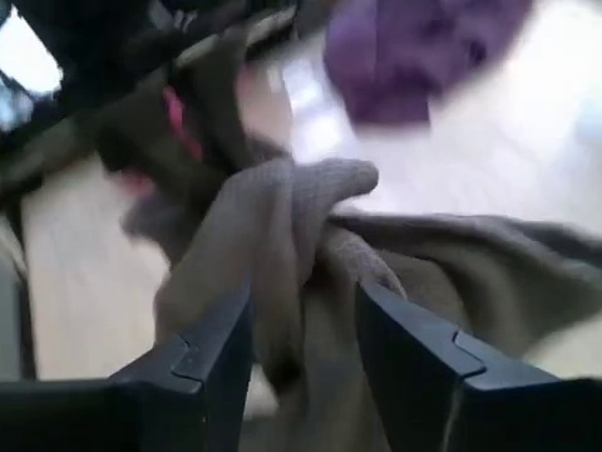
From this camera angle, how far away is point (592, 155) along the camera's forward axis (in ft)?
1.26

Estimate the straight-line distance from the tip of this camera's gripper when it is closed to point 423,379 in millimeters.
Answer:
44

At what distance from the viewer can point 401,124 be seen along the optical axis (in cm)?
44.8

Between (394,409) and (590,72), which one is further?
(590,72)

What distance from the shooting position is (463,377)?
0.06 metres

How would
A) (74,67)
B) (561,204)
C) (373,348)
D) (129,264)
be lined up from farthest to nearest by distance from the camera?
(129,264) > (561,204) > (74,67) > (373,348)

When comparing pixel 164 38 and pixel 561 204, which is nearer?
pixel 164 38

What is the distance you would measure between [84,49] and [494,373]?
16.3cm

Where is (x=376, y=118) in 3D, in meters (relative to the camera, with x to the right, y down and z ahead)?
(0.082, -0.118, 0.455)

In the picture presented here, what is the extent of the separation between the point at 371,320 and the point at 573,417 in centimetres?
5.2

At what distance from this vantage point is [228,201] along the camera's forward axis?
0.17 meters

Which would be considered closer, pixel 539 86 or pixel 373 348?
pixel 373 348

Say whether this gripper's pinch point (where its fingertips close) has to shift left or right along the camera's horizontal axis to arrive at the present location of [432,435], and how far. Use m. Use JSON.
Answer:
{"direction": "right", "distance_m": 0.020}

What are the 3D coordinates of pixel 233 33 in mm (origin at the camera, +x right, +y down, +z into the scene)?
(-28, -80, 166)

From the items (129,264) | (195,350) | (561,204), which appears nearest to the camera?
(195,350)

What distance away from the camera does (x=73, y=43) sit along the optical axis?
144mm

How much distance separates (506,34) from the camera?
0.46m

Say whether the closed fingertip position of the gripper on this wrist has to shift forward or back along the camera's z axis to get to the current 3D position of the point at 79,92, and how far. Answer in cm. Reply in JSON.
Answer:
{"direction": "forward", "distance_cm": 3.5}

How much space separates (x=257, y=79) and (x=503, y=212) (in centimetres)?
34.2

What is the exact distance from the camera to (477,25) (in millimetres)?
448

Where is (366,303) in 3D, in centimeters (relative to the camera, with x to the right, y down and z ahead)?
(1.5, 1.8, 9.6)

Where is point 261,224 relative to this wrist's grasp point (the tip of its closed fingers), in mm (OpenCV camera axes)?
(-18, -20, 58)

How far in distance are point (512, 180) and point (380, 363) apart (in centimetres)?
35.7

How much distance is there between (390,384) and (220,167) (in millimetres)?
118

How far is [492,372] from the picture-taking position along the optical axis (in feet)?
0.21

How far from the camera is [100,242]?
0.47 metres

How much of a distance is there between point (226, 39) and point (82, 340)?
1.247ft
